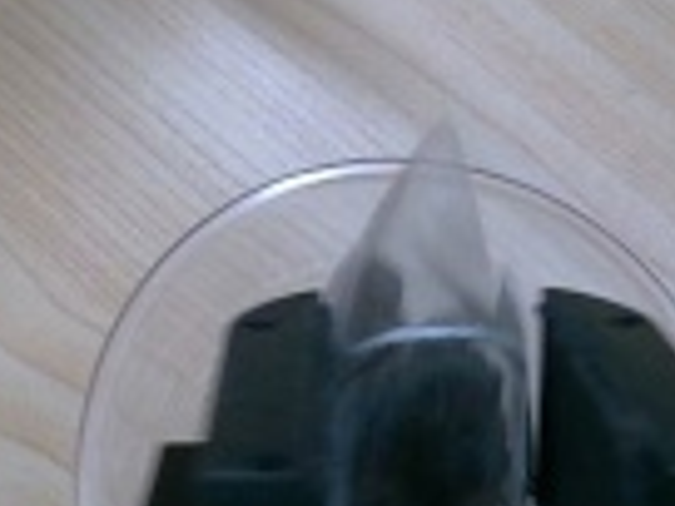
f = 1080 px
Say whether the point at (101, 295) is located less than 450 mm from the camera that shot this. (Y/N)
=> Y
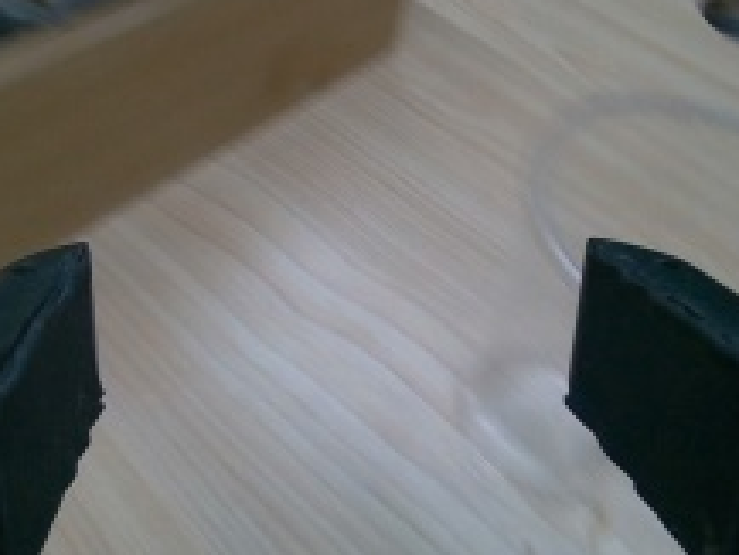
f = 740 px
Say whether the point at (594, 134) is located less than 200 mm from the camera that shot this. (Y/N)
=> N
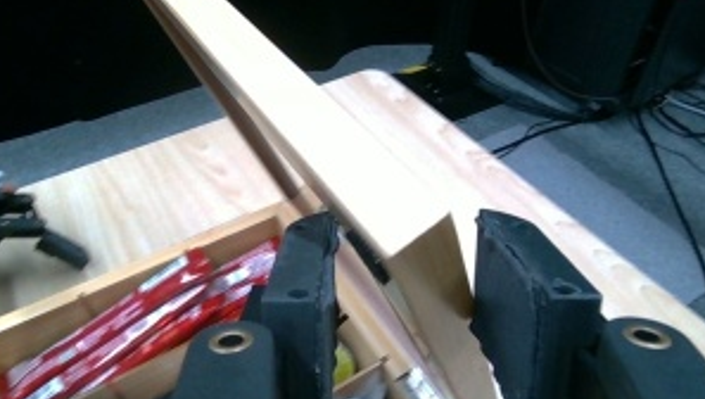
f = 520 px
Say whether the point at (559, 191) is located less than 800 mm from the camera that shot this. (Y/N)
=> N
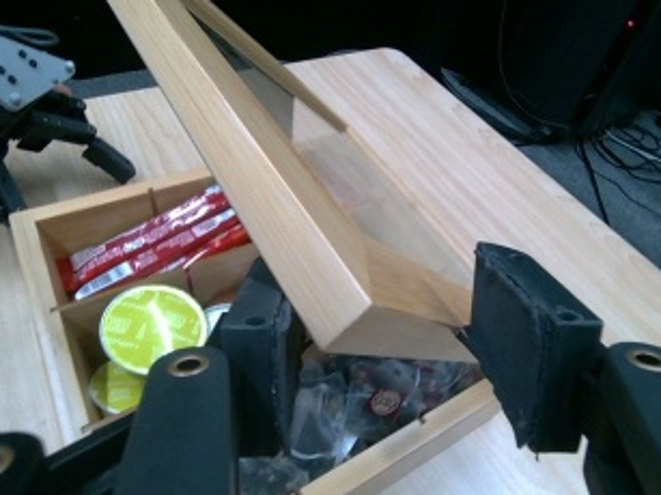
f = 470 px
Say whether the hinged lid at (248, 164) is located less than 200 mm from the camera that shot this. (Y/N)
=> Y
